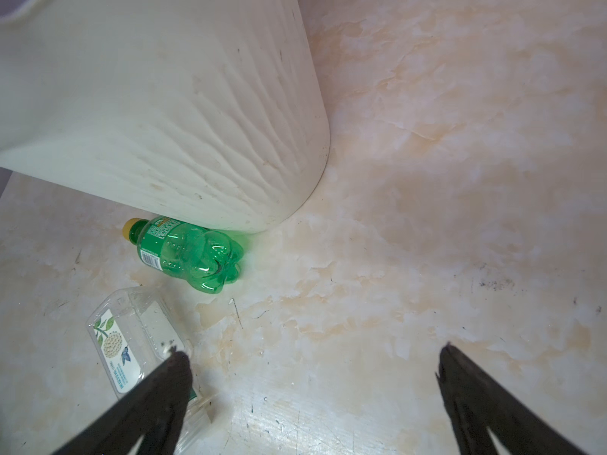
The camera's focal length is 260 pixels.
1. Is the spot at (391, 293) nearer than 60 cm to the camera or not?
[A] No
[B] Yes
[B]
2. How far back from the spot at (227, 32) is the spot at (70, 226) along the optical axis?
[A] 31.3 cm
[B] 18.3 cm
[A]
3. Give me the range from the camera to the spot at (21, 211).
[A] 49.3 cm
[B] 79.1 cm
[A]
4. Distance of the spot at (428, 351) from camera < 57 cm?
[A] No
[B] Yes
[B]
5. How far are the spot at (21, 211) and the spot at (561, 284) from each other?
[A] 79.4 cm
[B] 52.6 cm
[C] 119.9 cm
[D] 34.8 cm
[A]
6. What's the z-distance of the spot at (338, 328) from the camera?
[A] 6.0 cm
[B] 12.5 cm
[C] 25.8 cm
[C]
